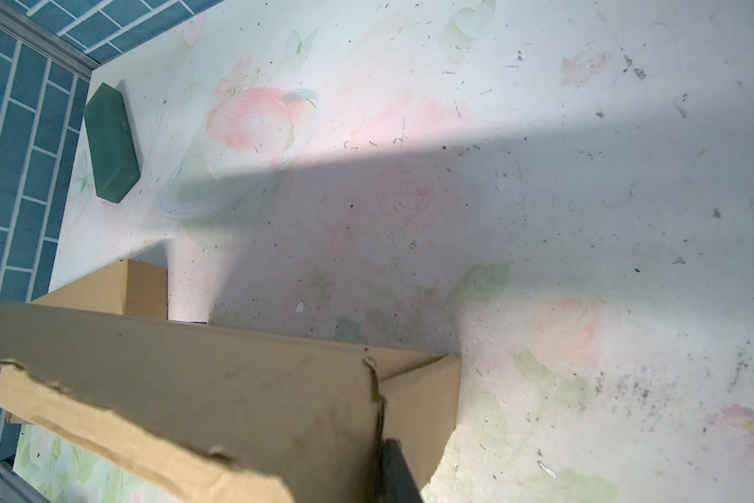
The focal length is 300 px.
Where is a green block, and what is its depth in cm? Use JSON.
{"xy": [115, 169], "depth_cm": 45.3}
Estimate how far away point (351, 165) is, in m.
0.303
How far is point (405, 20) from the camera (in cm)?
29.9
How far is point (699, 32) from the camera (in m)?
0.199
